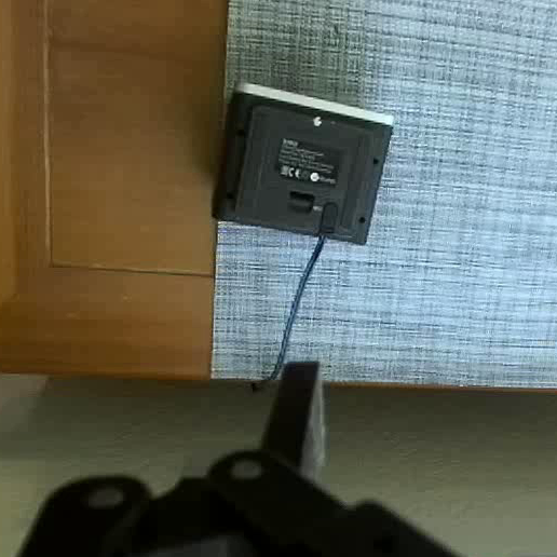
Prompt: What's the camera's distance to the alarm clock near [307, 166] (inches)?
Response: Around 19.0 in.

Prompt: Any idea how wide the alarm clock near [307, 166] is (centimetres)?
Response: My estimate is 9.8 cm.

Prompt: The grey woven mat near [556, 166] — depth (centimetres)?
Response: The depth is 57.8 cm.

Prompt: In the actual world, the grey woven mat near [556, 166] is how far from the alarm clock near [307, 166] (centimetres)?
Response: Looks like 19.8 cm.

